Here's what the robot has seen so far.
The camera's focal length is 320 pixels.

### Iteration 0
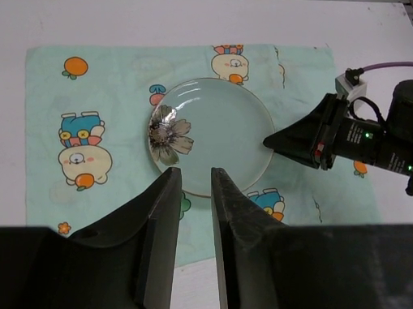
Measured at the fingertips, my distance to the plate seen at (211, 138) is 37.5 cm.

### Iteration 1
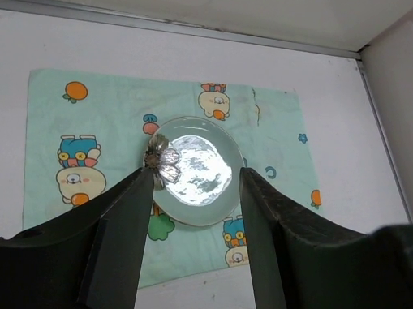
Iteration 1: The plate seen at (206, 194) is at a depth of 57.6 cm.

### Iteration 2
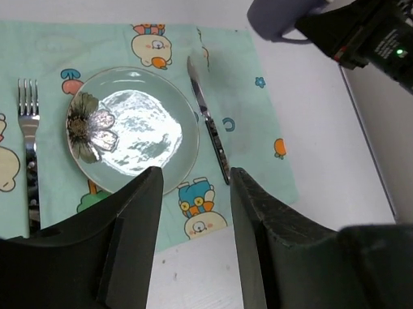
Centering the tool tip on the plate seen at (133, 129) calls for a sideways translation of 10.3 cm to the left.
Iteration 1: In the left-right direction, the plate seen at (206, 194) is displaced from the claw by 0.6 cm to the right.
